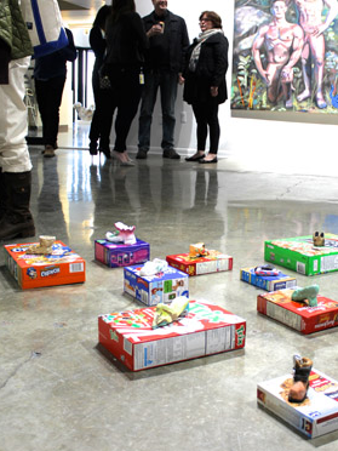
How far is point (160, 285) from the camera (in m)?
1.73
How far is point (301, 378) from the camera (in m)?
1.17
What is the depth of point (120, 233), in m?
2.12
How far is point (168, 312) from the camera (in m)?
1.43
